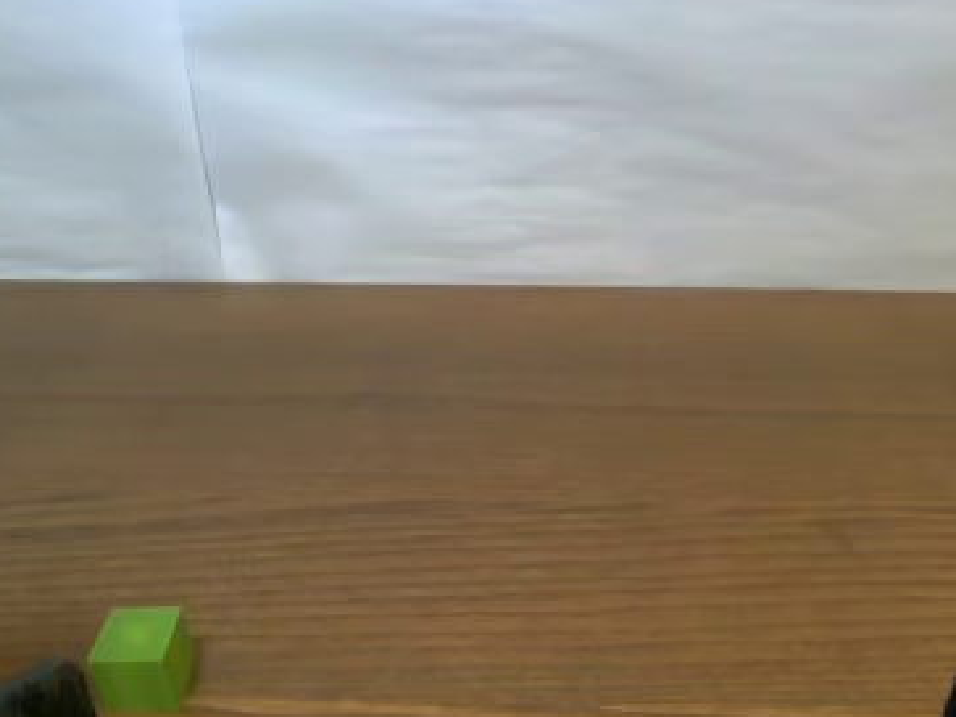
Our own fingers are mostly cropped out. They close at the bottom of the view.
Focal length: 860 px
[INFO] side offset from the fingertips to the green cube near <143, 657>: Left by 137mm.
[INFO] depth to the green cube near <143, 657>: 293mm.
